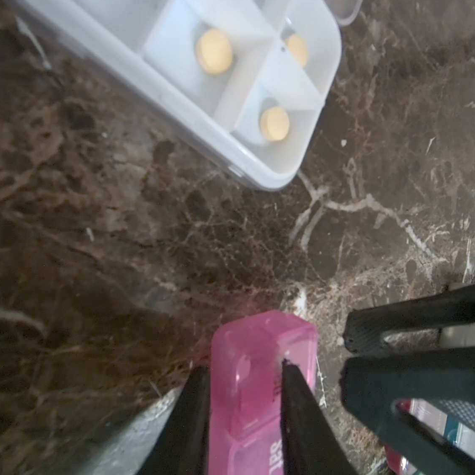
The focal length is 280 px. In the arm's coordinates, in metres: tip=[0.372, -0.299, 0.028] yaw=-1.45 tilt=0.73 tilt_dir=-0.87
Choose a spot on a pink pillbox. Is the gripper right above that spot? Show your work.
Pink pillbox: pixel (262, 341)
Going straight down, the gripper lands at: (243, 383)
Offset right in the image ~ 0.004 m
Offset up in the image ~ 0.015 m
Image right, in the arm's axes = (cos(yaw), sin(yaw)) = (cos(-1.45), sin(-1.45)) = (0.121, -0.993)
Image up, in the arm's axes = (-sin(yaw), cos(yaw)) = (0.993, 0.121)
Move = offset right * image right + offset up * image up = 0.004 * (0.121, -0.993) + 0.015 * (0.993, 0.121) = (0.015, -0.002) m
Goal = tip + move = (0.372, -0.299) + (0.015, -0.002) = (0.387, -0.301) m
Length of the move = sqrt(0.015**2 + (-0.002)**2) = 0.015 m
Lined up (within 0.02 m)? 0.015 < 0.02, so yes
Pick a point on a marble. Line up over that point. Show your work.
Marble: pixel (62, 232)
Going straight down, the gripper lands at: (243, 383)
Offset right in the image ~ -0.048 m
Offset up in the image ~ 0.049 m
Image right, in the arm's axes = (cos(yaw), sin(yaw)) = (cos(-1.45), sin(-1.45)) = (0.121, -0.993)
Image up, in the arm's axes = (-sin(yaw), cos(yaw)) = (0.993, 0.121)
Move = offset right * image right + offset up * image up = -0.048 * (0.121, -0.993) + 0.049 * (0.993, 0.121) = (0.043, 0.054) m
Goal = tip + move = (0.372, -0.299) + (0.043, 0.054) = (0.415, -0.245) m
Length of the move = sqrt(0.043**2 + 0.054**2) = 0.069 m
Lined up to begin with (within 0.02 m)? 0.069 >= 0.02, so no
